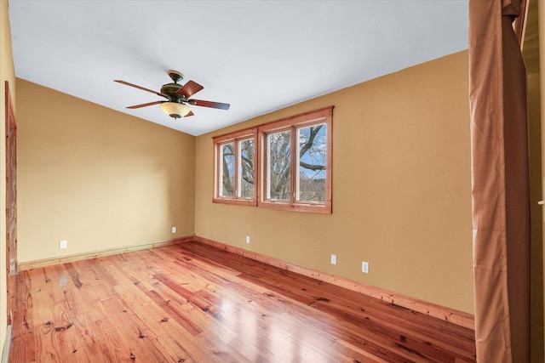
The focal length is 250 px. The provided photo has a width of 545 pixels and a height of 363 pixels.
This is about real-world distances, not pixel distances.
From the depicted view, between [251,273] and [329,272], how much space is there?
1.11 m

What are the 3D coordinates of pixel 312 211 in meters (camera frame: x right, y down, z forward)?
(0.53, 0.40, 3.32)

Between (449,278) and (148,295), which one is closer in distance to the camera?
(449,278)

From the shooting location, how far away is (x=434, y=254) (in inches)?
92.4

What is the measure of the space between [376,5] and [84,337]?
3.40 m

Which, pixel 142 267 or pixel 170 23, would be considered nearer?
pixel 170 23

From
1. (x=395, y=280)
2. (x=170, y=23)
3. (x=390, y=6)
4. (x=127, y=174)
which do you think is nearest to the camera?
(x=390, y=6)

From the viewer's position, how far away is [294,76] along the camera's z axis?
280 centimetres

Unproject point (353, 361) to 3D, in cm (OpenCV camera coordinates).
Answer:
(58, 128, 176)

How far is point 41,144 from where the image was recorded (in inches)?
149

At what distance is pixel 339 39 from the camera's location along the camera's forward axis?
2105 millimetres

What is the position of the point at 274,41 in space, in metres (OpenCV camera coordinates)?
(0.02, -1.26, 2.21)

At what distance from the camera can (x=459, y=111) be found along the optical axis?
2221mm

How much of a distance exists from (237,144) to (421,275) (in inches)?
137

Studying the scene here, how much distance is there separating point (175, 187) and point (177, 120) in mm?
1450

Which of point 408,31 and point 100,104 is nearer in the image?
point 408,31

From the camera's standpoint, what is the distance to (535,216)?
99 centimetres

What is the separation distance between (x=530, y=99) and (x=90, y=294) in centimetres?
400

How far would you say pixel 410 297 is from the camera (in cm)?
249

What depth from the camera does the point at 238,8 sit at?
1.88 meters

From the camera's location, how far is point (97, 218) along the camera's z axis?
14.0ft

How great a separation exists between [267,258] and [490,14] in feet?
12.0

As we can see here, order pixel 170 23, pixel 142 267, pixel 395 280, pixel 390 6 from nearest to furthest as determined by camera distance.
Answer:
pixel 390 6 < pixel 170 23 < pixel 395 280 < pixel 142 267
